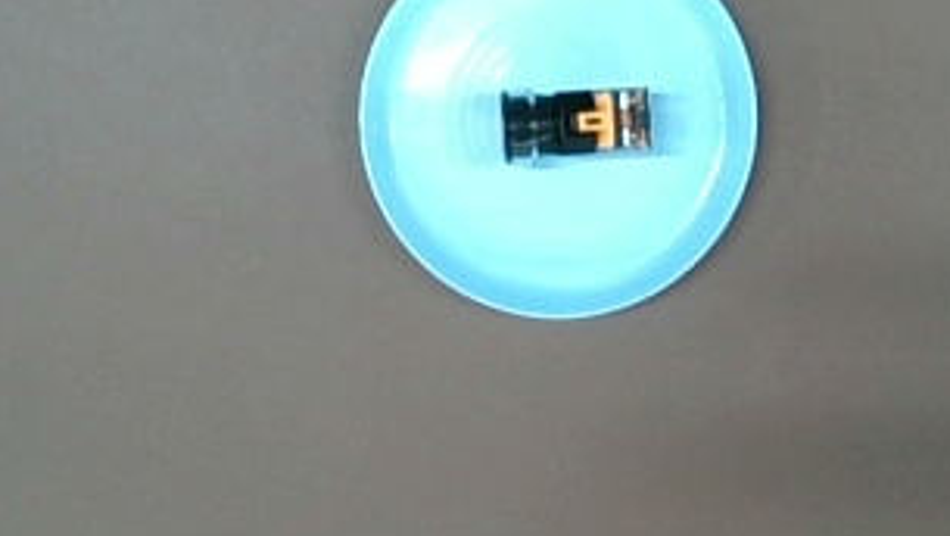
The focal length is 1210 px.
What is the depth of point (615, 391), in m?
0.597
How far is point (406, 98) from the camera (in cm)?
57.4
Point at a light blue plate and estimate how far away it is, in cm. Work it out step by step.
Pixel: (543, 4)
Edge pixels: (381, 29), (738, 207)
Size in the image = √((738 - 381)² + (207 - 29)²) = 399 px
Physical size ≈ 18.7 cm
Distance = focal length · physical size / size in the image = 1210 · 18.7 / 399 = 56.7 cm
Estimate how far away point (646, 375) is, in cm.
59.6
